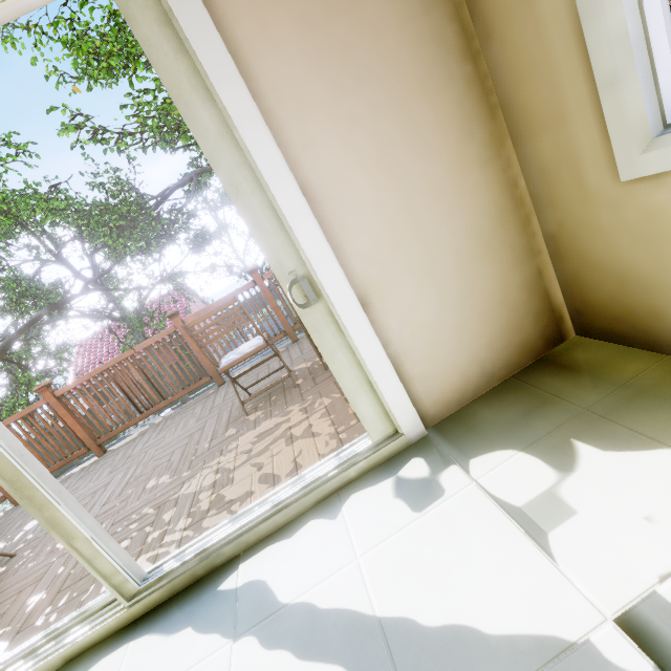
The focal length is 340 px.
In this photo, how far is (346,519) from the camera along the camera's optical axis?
1366 mm

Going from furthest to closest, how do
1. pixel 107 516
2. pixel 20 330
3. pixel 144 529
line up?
pixel 20 330
pixel 107 516
pixel 144 529

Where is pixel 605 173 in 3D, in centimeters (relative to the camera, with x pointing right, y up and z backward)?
(92, 55, -115)

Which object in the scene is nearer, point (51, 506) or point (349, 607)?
point (349, 607)

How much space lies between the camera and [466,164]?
4.58ft

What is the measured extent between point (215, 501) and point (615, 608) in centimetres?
184

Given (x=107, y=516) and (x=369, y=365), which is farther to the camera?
(x=107, y=516)

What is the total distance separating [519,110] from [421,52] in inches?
17.2

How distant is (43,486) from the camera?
1316mm

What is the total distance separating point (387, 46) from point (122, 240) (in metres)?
9.67

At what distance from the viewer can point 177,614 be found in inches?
53.7

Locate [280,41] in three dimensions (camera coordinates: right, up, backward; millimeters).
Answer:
(-193, 1029, -1174)

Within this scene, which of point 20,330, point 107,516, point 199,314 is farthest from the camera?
point 20,330

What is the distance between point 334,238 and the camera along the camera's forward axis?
4.41 feet

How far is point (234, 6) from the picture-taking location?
1.13 m

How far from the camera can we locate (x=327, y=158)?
1280 mm

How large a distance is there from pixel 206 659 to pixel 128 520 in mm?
1539

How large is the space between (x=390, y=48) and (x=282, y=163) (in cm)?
59

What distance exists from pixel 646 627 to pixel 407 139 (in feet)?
5.14

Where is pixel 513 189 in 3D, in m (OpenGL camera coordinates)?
(0.77, 0.64, -1.46)

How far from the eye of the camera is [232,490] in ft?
6.53

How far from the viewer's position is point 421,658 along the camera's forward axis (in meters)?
0.85

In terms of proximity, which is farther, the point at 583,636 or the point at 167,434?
the point at 167,434
